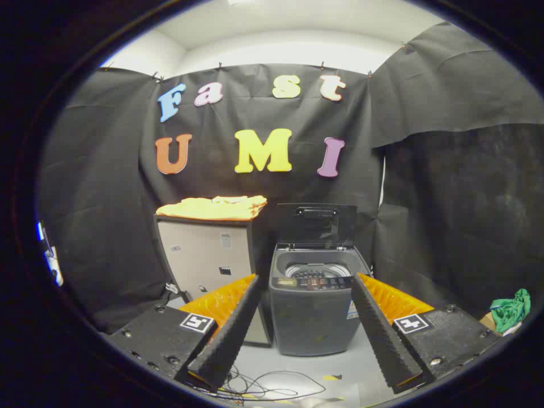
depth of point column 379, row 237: 993 mm.
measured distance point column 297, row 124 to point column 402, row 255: 1094 mm.
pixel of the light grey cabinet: column 205, row 264
